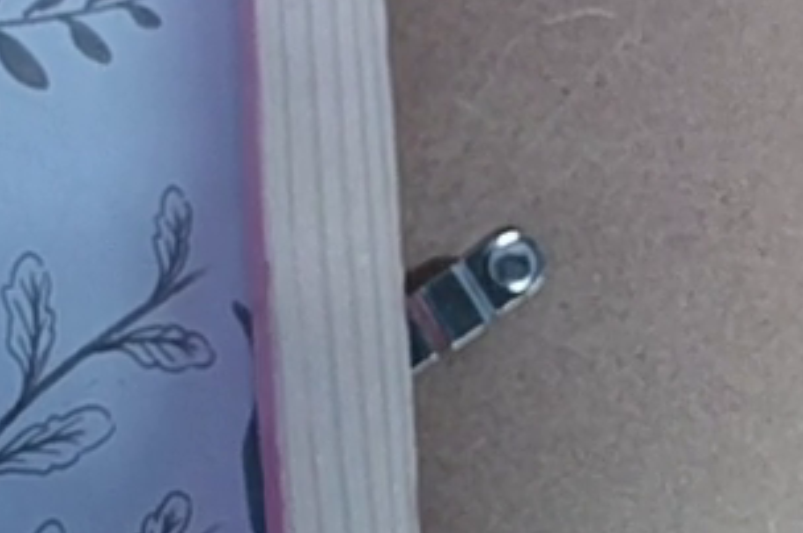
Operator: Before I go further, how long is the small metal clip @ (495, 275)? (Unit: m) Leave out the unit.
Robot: 0.021
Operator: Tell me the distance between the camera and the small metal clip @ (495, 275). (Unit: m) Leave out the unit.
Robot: 0.114
